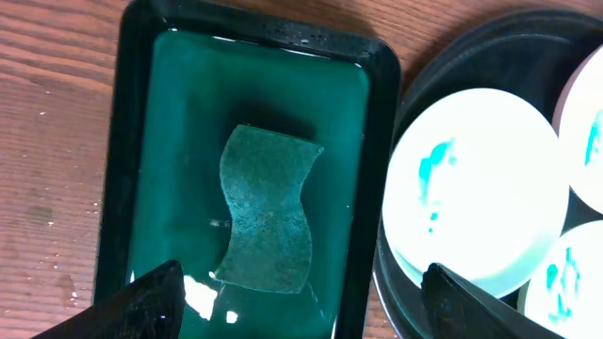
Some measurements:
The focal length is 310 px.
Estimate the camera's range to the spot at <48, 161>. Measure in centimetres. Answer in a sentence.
From where the picture was taken, the spot at <48, 161> is about 21.5 cm away.
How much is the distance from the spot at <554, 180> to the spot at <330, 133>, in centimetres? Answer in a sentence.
The segment joining the spot at <554, 180> and the spot at <330, 133> has a length of 21.7 cm.
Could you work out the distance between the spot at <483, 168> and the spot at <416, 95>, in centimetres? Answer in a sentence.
Measured point to point, the spot at <483, 168> and the spot at <416, 95> are 9.6 cm apart.
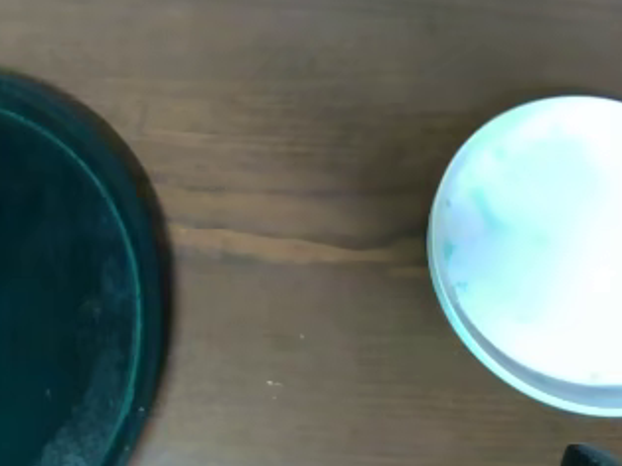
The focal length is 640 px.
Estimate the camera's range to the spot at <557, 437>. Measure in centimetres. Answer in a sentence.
From where the picture was taken, the spot at <557, 437> is about 37.9 cm away.
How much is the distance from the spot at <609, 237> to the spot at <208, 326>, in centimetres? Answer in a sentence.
The segment joining the spot at <609, 237> and the spot at <208, 326> has a length of 24.6 cm.
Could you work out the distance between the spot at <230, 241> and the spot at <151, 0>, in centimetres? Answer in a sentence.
Measured point to point, the spot at <230, 241> and the spot at <151, 0> are 19.3 cm apart.
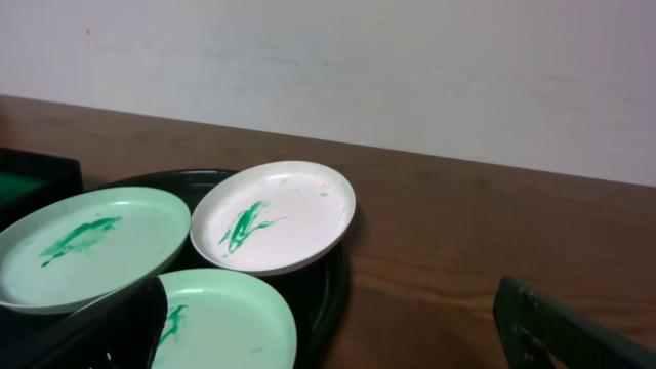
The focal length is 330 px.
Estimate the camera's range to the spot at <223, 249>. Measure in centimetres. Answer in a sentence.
From where the picture was taken, the spot at <223, 249> is about 35.0 cm away.
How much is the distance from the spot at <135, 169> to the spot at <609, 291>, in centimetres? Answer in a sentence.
The segment joining the spot at <135, 169> and the spot at <609, 291> has a length of 62.4 cm.
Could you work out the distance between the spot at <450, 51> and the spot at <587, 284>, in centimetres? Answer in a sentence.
Measured point to point, the spot at <450, 51> and the spot at <587, 284> are 36.3 cm apart.
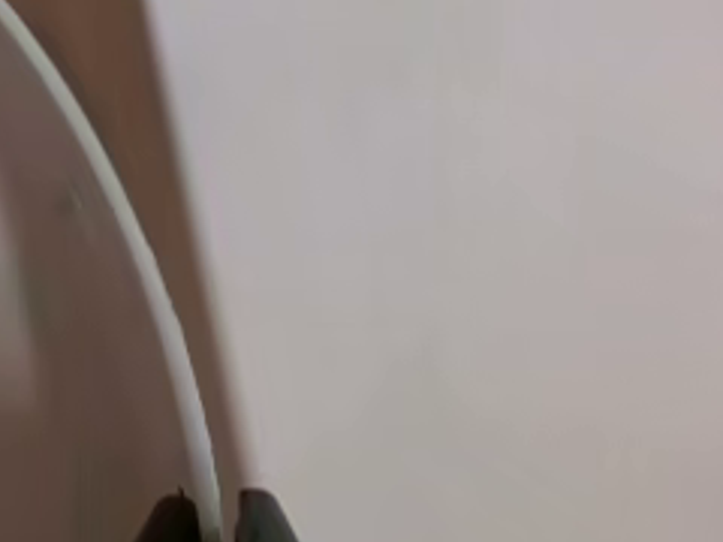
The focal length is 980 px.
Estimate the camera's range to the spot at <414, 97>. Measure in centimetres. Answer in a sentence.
From where the picture was taken, the spot at <414, 97> is about 51.8 cm away.
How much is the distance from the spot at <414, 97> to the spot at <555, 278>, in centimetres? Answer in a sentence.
The segment joining the spot at <414, 97> and the spot at <555, 278> has a length of 13.5 cm.
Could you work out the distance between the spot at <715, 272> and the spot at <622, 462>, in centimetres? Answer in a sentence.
Measured point to point, the spot at <715, 272> and the spot at <622, 462> are 16.1 cm apart.
